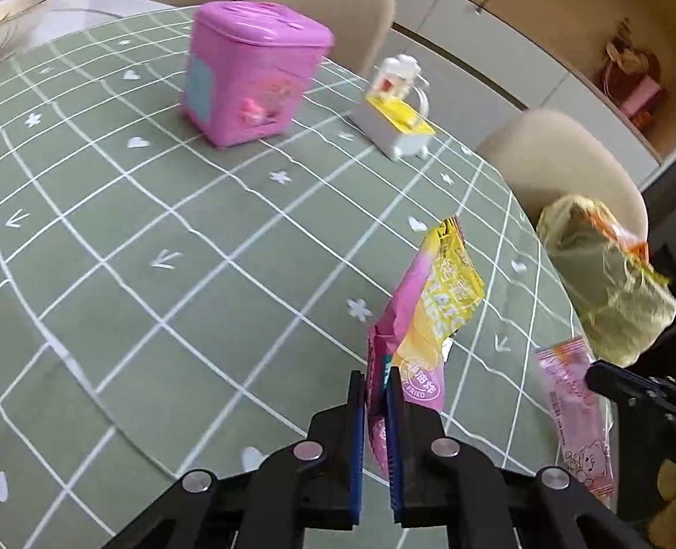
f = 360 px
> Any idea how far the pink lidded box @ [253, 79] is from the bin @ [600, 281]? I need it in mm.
381 mm
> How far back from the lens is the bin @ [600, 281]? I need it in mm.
313 mm
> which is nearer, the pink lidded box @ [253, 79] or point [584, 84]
The pink lidded box @ [253, 79]
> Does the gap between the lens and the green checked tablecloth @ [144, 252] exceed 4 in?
Yes
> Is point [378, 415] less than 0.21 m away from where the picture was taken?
Yes
